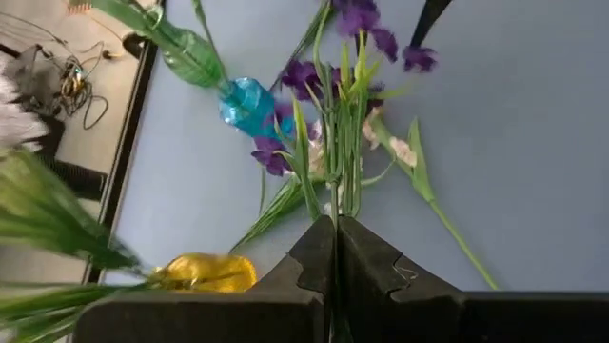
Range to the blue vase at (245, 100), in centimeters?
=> 36.3 centimeters
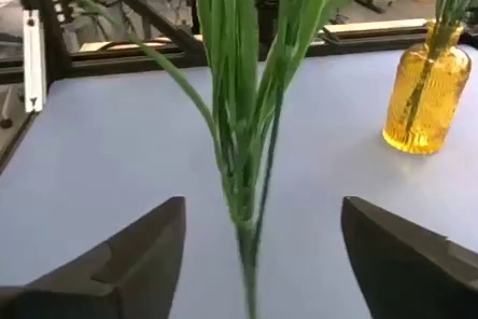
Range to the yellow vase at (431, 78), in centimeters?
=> 33.6 centimeters
